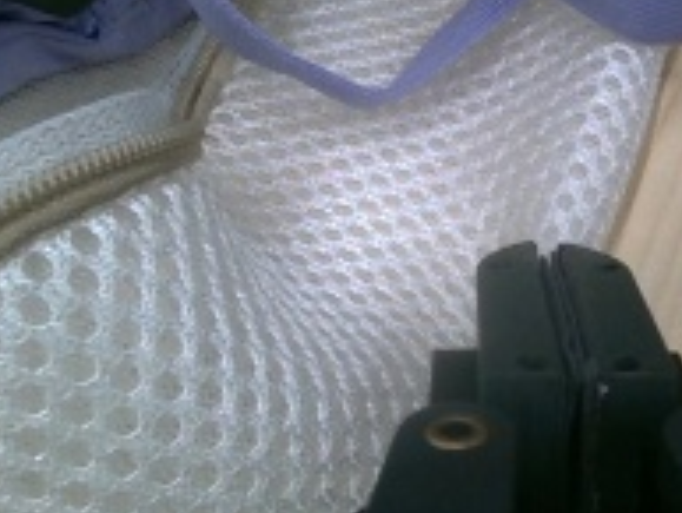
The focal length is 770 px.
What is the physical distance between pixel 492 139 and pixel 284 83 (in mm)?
36

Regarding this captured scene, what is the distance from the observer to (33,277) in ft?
0.342

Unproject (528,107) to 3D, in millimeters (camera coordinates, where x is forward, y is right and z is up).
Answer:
(126, 32, 25)

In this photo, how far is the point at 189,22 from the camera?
0.146 meters

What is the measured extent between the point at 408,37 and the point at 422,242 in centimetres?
4.1

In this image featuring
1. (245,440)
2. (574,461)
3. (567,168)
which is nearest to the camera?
(574,461)

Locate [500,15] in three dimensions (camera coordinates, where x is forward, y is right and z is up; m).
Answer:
(0.133, 0.028, 0.042)

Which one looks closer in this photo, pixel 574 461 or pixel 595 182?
pixel 574 461

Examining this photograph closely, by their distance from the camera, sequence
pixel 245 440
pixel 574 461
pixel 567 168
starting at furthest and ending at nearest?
pixel 567 168 > pixel 245 440 > pixel 574 461

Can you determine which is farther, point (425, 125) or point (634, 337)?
point (425, 125)

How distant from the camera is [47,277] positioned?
0.347 ft

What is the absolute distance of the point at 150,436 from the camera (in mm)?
96

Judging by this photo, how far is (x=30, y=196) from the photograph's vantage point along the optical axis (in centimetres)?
10.2

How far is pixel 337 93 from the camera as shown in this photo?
0.128 m

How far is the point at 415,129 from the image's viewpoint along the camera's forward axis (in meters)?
0.129

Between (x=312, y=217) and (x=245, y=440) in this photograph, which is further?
(x=312, y=217)

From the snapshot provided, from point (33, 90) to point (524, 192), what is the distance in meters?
0.088

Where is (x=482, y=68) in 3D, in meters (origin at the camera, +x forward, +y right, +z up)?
(0.131, 0.025, 0.032)

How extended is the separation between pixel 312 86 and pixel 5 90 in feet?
0.174

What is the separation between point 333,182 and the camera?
127 millimetres

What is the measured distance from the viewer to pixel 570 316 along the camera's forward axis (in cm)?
8.0

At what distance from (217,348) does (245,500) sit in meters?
0.021
